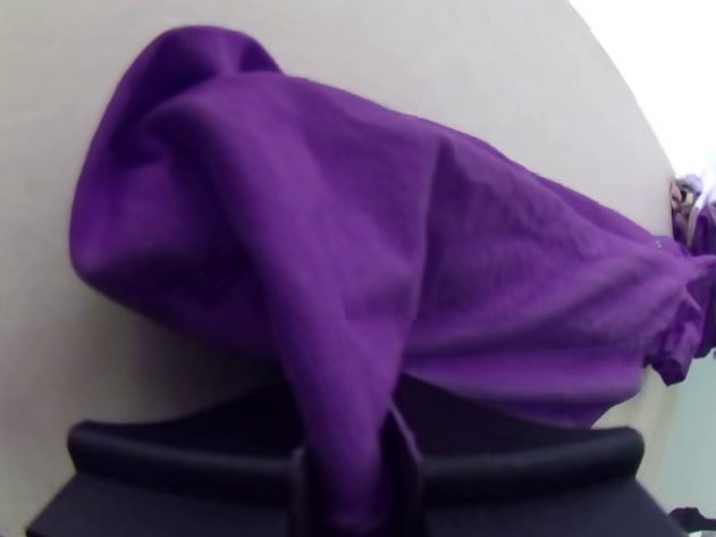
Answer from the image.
How far does pixel 396,40 lie from the point of view of this shot?
about 14.3 centimetres
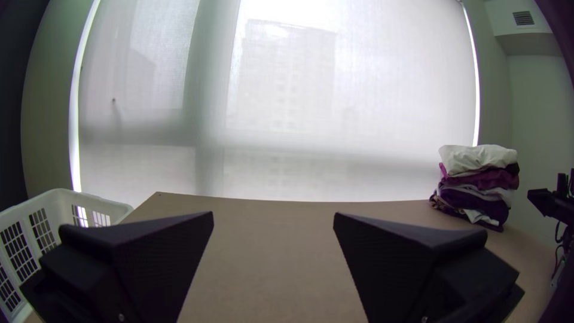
How far does pixel 265,63 lie from the point of view of this shot?
about 55.6 centimetres
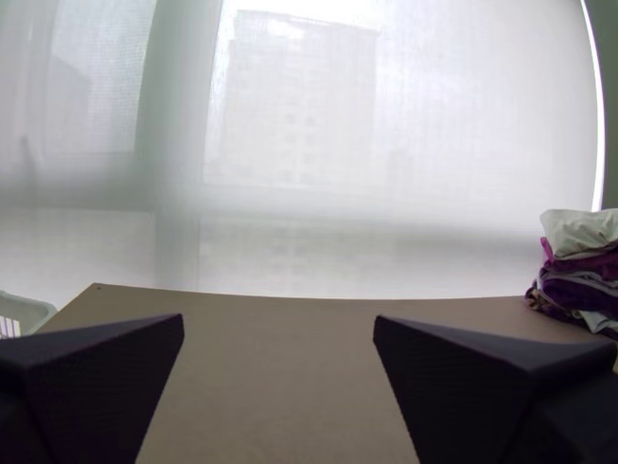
How far does pixel 138,236 lie from the point of view of this shot?
about 55.7 centimetres
